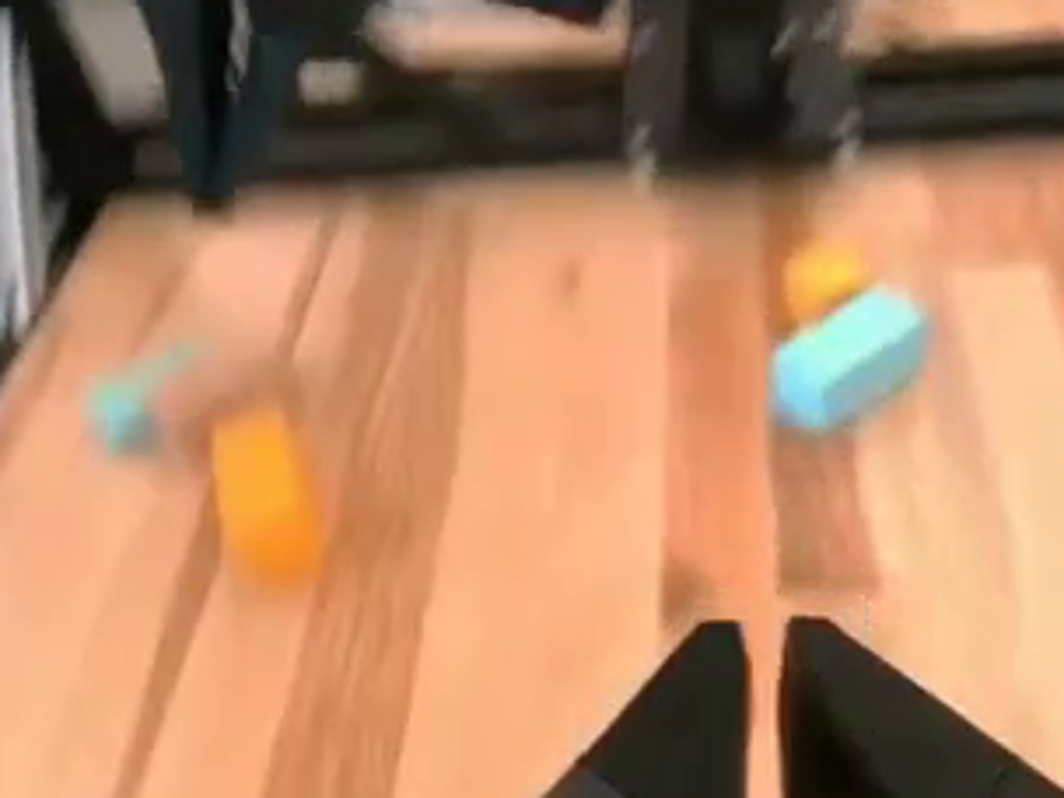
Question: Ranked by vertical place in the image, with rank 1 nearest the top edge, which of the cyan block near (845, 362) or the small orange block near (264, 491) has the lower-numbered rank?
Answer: the cyan block

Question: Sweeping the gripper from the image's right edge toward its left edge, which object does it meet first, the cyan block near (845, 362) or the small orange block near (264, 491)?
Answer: the cyan block

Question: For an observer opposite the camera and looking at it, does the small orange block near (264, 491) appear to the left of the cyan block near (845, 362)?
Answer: no

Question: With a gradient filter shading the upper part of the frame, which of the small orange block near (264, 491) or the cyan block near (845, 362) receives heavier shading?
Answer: the cyan block

